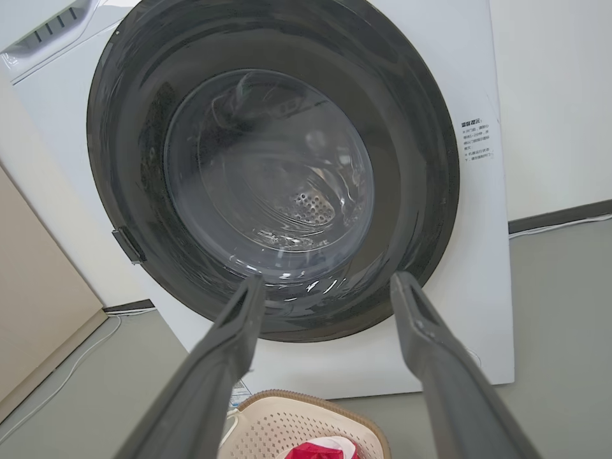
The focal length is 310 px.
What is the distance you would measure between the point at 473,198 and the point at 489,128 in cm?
8.4

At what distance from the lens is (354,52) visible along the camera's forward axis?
0.292 metres

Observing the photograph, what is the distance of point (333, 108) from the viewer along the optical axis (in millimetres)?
357

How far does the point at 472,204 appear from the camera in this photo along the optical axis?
374mm

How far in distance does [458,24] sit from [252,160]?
0.294 meters

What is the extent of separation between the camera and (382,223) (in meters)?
0.378

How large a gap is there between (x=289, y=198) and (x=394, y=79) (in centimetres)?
22.8

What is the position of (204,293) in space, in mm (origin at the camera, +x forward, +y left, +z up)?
(507, 160, -103)

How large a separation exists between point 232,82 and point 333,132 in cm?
13.3

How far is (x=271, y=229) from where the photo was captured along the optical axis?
49.0 cm

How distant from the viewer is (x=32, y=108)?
40.9cm

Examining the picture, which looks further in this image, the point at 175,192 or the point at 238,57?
the point at 175,192

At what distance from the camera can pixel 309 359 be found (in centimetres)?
57.4

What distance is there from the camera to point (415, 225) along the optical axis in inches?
14.44

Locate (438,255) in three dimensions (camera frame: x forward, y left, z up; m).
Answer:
(0.387, -0.169, -0.034)

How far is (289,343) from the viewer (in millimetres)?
561

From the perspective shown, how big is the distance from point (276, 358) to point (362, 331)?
0.601ft

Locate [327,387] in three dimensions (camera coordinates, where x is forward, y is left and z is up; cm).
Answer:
(60.8, -4.4, -30.9)

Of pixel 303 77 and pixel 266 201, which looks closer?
pixel 303 77

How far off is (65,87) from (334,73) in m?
0.335

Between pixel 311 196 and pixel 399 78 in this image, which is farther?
pixel 311 196
